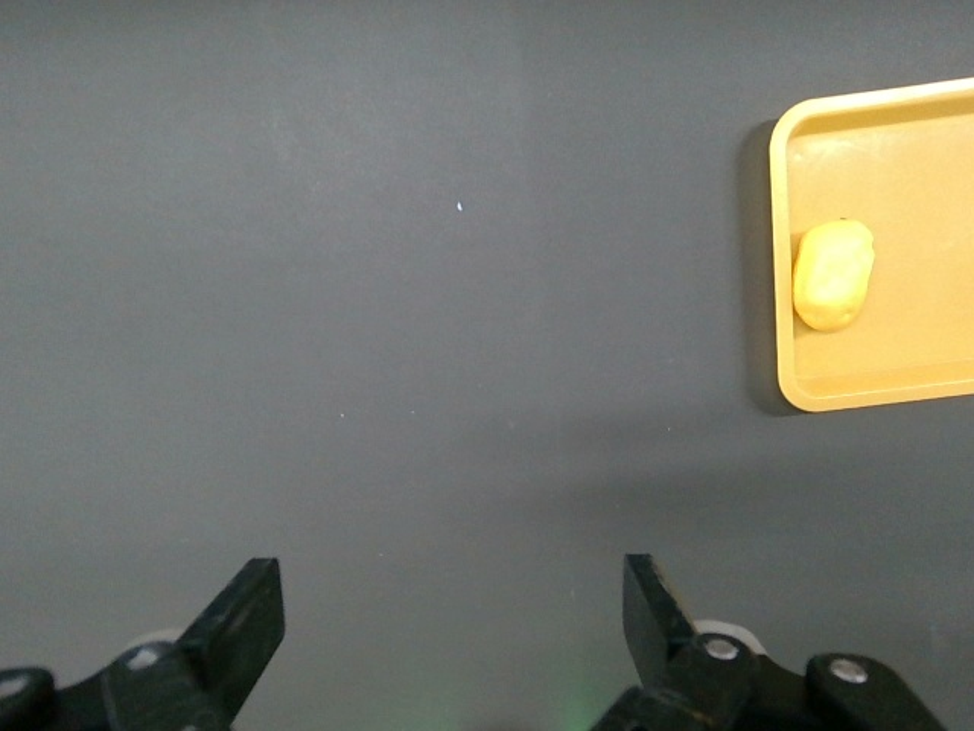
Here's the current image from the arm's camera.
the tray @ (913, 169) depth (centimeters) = 51.1
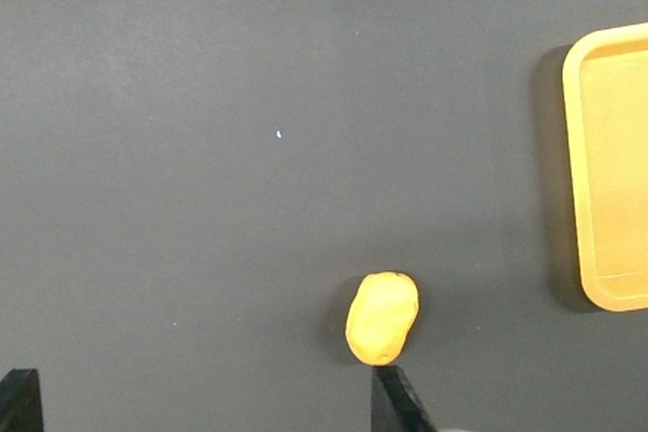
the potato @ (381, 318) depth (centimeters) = 53.3
